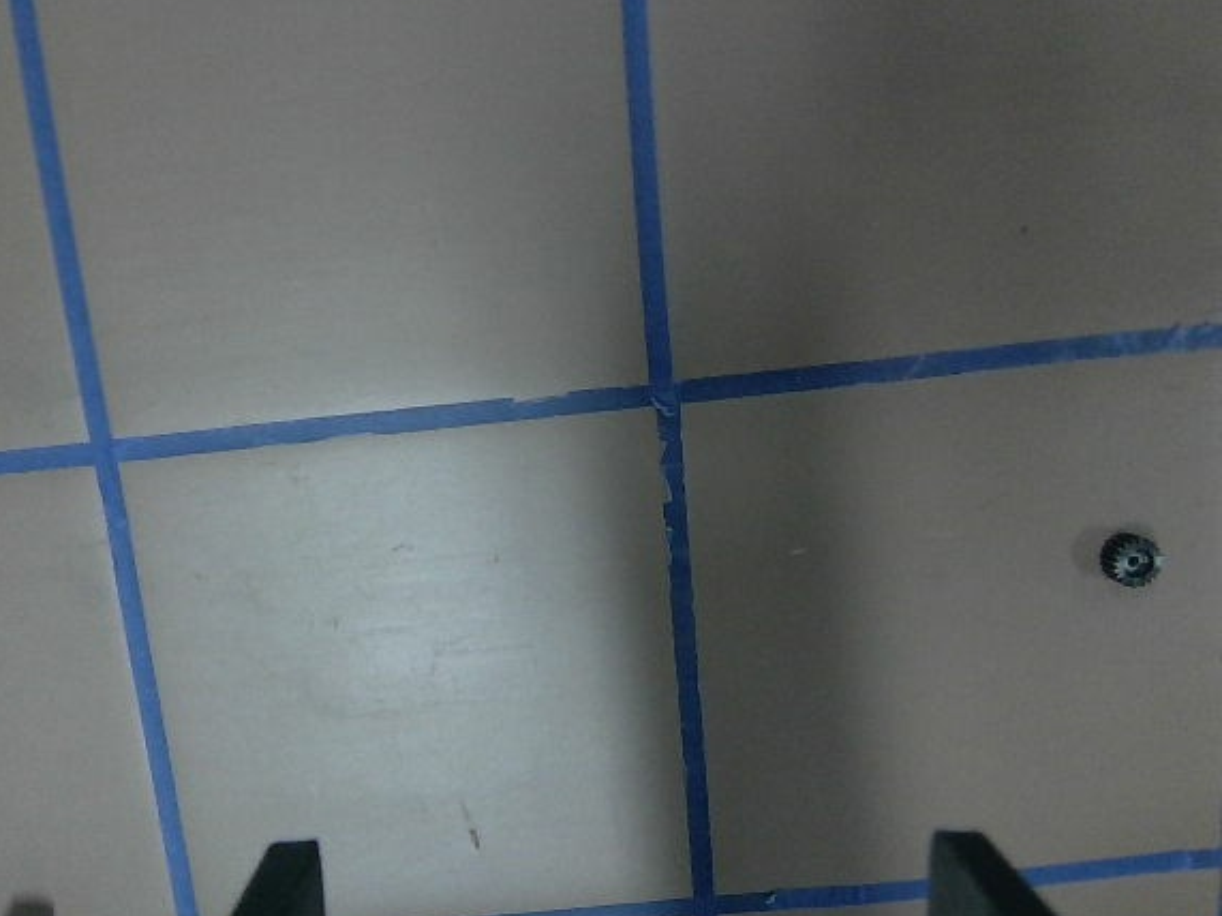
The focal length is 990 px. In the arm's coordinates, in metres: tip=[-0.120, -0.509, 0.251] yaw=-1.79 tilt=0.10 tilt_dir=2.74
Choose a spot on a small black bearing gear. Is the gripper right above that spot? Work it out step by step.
Small black bearing gear: pixel (1128, 559)
Where the gripper would land: (583, 507)
Error right in the picture: about 0.233 m
Error up in the picture: about -0.023 m
Picture right, in the arm's axes = (cos(yaw), sin(yaw)) = (cos(-1.79), sin(-1.79)) = (-0.217, -0.976)
Picture up, in the arm's axes = (-sin(yaw), cos(yaw)) = (0.976, -0.217)
Move = error right * picture right + error up * picture up = 0.233 * (-0.217, -0.976) + (-0.023) * (0.976, -0.217) = (-0.073, -0.222) m
Goal = tip + move = (-0.120, -0.509) + (-0.073, -0.222) = (-0.193, -0.731) m
Length of the move = sqrt((-0.073)^2 + (-0.222)^2) = 0.234 m
Lined up (within 0.02 m)? 0.234 >= 0.02, so no
